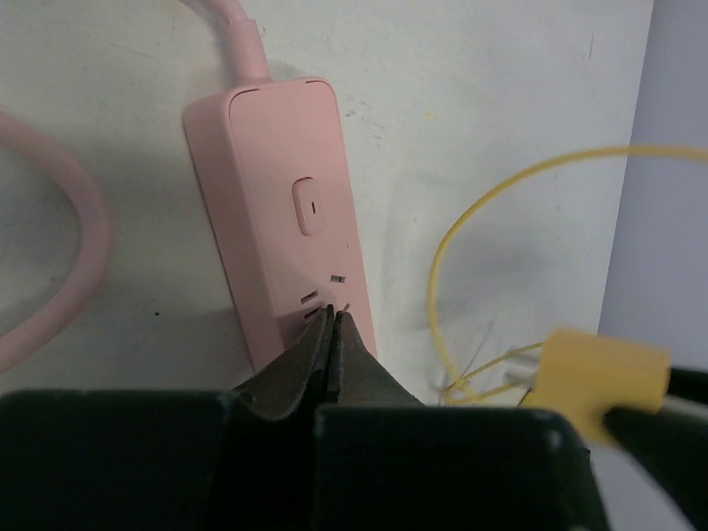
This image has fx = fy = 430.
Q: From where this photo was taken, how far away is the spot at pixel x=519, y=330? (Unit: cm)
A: approx. 37.9 cm
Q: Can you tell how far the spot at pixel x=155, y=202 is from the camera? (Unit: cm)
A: approx. 12.8 cm
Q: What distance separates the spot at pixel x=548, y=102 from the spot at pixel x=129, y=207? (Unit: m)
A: approx. 0.333 m
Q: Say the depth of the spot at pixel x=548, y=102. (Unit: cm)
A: approx. 34.5 cm
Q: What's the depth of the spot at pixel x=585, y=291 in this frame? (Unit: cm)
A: approx. 53.7 cm
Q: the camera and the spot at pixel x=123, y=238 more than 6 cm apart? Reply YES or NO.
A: YES
